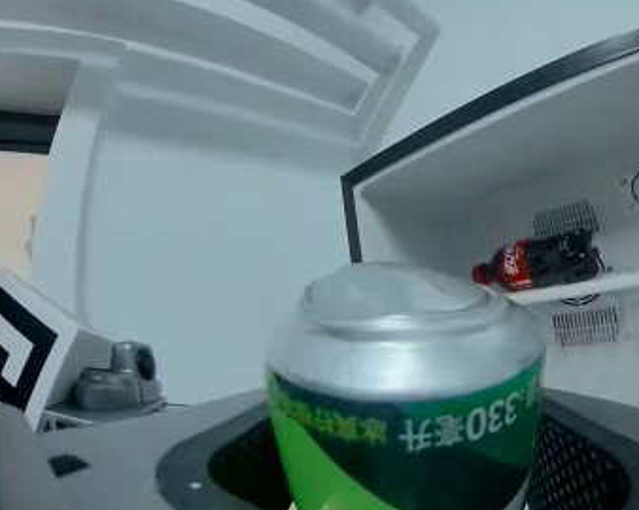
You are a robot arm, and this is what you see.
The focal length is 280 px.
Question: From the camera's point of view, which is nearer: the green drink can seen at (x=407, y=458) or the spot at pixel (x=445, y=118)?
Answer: the green drink can seen at (x=407, y=458)

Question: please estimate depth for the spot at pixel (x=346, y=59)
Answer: about 111.3 cm

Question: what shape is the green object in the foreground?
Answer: It's a cylinder that tapers in at the silver end.

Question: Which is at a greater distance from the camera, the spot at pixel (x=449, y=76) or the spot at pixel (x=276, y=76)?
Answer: the spot at pixel (x=276, y=76)

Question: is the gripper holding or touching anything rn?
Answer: A can is right up at the gripper, but I can't see clearly whether it's gripped.

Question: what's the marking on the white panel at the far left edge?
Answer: thick black angular lines, like part of a square marker

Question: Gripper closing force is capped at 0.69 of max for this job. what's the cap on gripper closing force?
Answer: 0.69 of max

